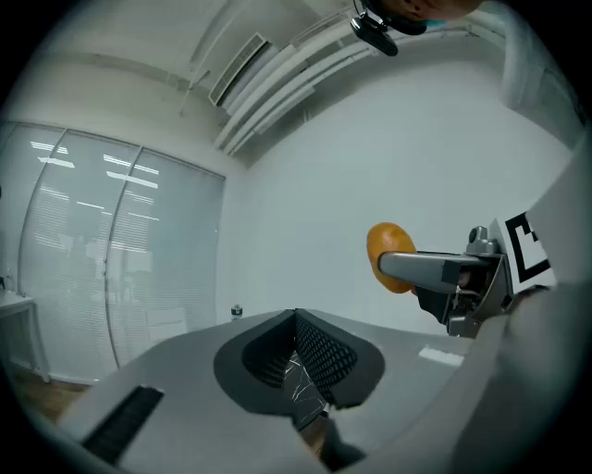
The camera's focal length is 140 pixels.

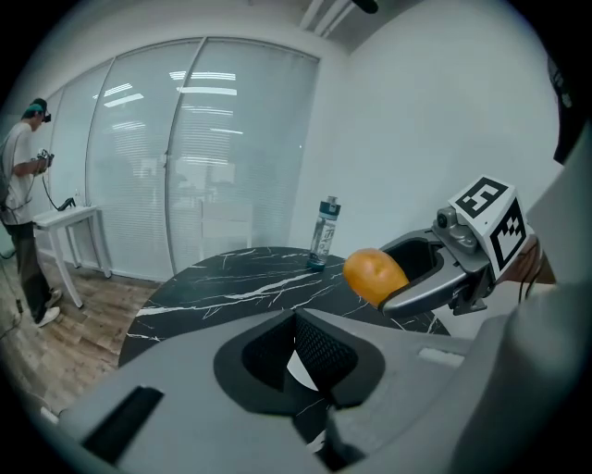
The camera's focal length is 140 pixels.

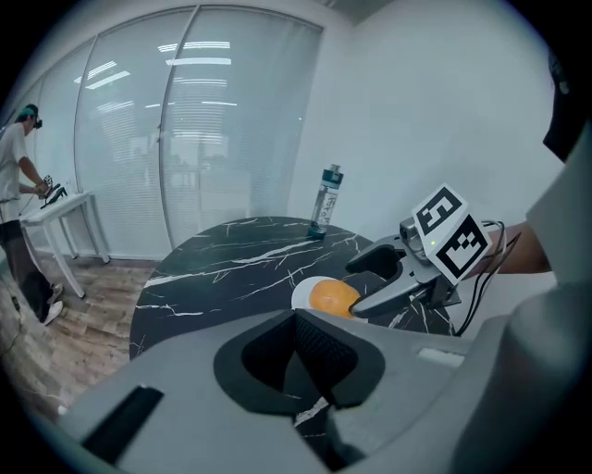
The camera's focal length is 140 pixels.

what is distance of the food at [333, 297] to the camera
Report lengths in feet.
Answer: 0.7 feet
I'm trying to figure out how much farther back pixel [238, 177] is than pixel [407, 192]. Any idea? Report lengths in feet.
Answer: 1.2 feet
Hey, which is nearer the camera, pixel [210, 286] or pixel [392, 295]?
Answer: pixel [392, 295]
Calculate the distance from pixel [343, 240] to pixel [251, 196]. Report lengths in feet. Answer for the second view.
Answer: 2.6 feet
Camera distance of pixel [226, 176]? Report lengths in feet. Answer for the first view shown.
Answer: 5.6 feet
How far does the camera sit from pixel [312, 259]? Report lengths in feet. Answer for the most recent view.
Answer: 1.3 feet
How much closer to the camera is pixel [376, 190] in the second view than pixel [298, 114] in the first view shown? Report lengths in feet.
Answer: 2.4 feet
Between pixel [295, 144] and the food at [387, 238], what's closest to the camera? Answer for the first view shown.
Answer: the food at [387, 238]
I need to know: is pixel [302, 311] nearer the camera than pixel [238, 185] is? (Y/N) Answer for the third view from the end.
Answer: Y
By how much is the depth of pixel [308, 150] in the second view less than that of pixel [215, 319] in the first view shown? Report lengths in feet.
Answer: 0.7 feet
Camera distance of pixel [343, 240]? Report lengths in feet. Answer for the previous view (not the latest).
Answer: 2.9 feet
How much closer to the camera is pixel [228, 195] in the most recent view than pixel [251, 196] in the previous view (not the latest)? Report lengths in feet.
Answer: 0.7 feet
